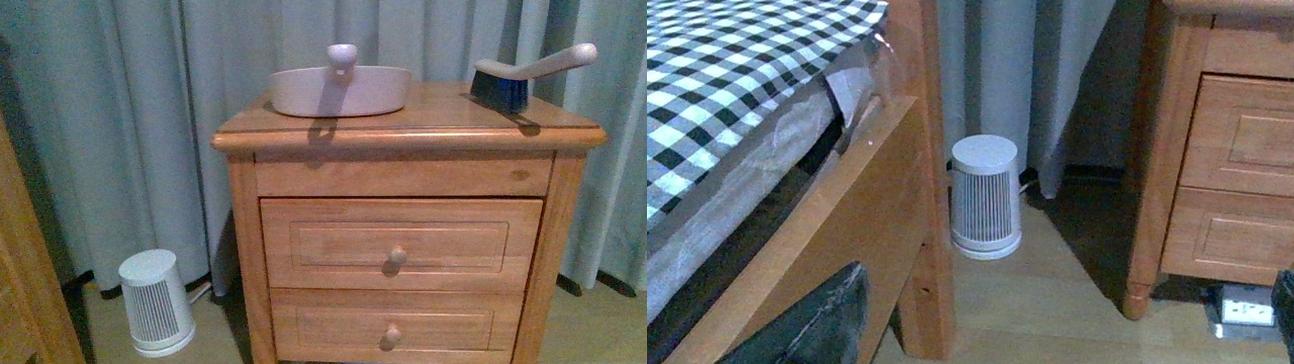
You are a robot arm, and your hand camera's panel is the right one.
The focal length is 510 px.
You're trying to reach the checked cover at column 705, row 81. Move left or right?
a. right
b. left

b

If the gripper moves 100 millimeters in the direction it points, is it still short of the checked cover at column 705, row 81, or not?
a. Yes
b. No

a

